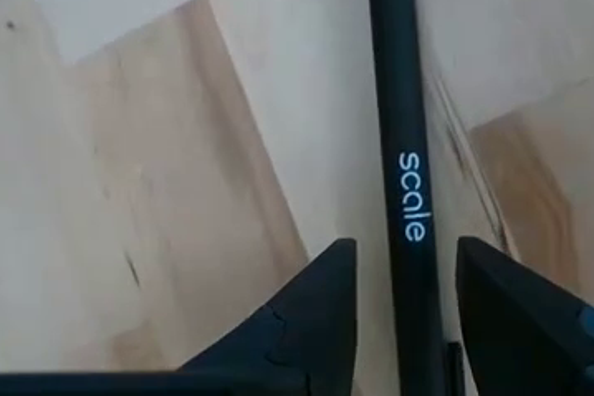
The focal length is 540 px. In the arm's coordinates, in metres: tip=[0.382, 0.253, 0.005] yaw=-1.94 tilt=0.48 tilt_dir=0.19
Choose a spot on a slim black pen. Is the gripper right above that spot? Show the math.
Slim black pen: at (431, 360)
Where the gripper would land: (415, 259)
Offset right in the image: about 0.003 m
Offset up in the image: about -0.021 m
Image right, in the arm's axes = (cos(yaw), sin(yaw)) = (cos(-1.94), sin(-1.94)) = (-0.361, -0.933)
Image up, in the arm's axes = (-sin(yaw), cos(yaw)) = (0.933, -0.361)
Move = offset right * image right + offset up * image up = 0.003 * (-0.361, -0.933) + (-0.021) * (0.933, -0.361) = (-0.021, 0.005) m
New position = tip + move = (0.382, 0.253) + (-0.021, 0.005) = (0.361, 0.258) m
Distance to move = sqrt((-0.021)^2 + 0.005^2) = 0.022 m
Lined up (within 0.02 m)? 0.022 >= 0.02, so no
